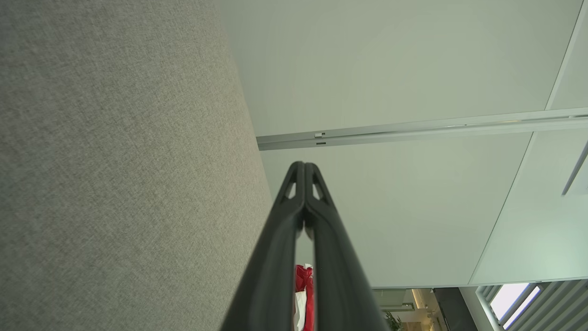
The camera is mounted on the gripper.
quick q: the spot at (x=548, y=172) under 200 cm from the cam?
yes
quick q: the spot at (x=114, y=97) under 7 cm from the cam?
no
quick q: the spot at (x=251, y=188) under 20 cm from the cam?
no
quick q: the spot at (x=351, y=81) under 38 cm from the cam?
no
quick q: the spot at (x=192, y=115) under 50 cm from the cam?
yes
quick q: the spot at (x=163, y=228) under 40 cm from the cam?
yes
